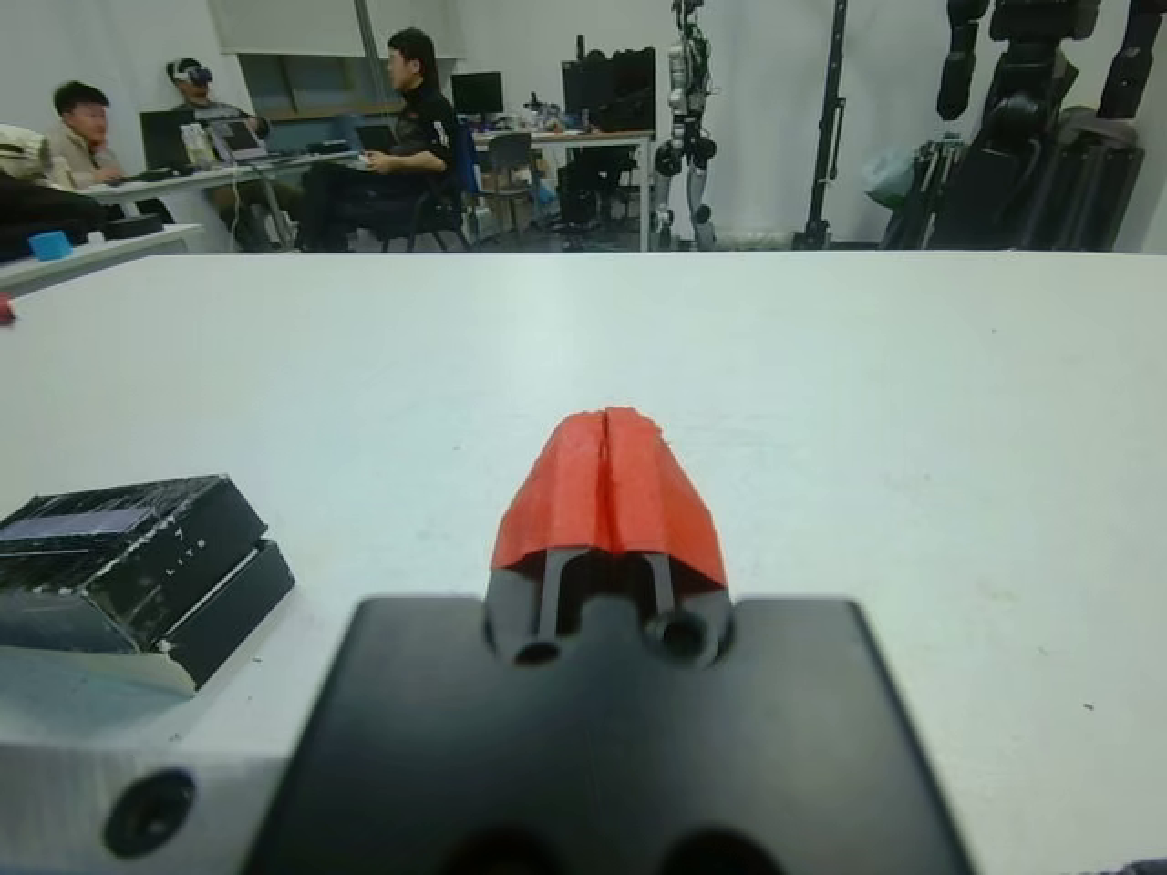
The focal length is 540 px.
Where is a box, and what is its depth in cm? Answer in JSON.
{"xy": [143, 582], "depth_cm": 15.0}
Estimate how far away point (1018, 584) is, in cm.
17.5
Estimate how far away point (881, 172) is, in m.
2.06
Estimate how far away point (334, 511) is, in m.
0.23
